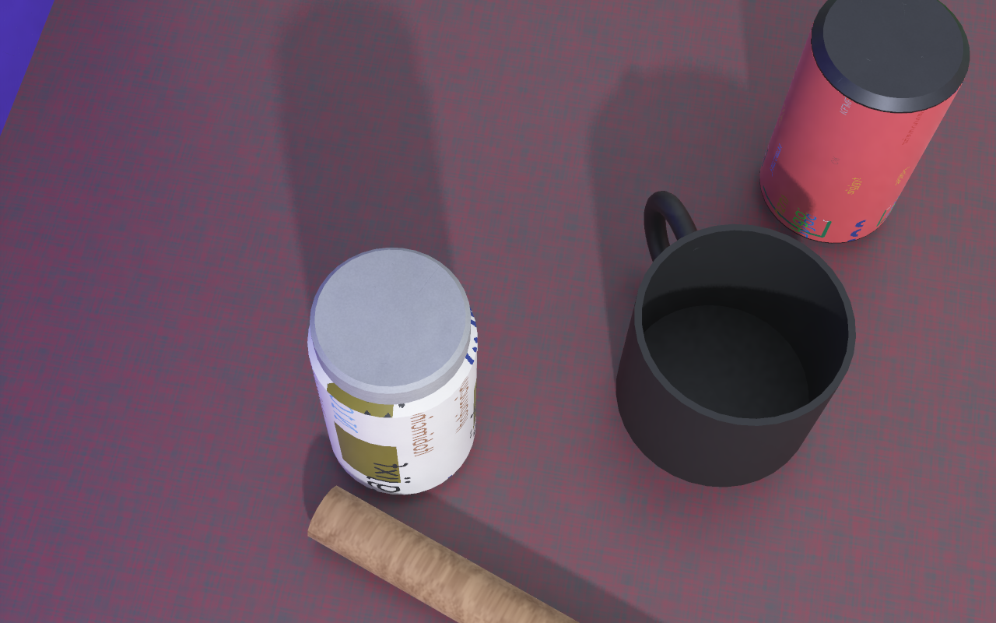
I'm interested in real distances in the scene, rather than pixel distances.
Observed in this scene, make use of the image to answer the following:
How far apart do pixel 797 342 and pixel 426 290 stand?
200mm

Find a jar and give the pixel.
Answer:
(395,368)

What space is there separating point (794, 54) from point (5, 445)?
1.410 ft

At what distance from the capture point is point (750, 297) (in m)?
0.65

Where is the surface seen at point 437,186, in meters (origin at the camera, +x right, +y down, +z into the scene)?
(-0.029, -0.061, 0.691)

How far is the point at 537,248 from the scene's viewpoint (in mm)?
678

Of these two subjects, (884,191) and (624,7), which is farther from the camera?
(624,7)

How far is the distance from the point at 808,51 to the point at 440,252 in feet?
0.64

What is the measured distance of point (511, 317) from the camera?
66.2 cm

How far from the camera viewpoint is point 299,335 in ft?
2.15

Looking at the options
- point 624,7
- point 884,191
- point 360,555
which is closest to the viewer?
point 360,555

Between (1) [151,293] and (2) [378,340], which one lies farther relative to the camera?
(1) [151,293]

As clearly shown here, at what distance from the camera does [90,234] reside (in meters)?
0.68

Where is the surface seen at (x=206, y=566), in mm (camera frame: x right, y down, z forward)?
(-125, 110, 609)

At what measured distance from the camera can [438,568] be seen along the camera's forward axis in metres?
0.58

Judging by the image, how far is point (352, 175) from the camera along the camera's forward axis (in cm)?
69.2

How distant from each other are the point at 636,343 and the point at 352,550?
147 millimetres

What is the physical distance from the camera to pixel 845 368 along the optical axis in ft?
1.87
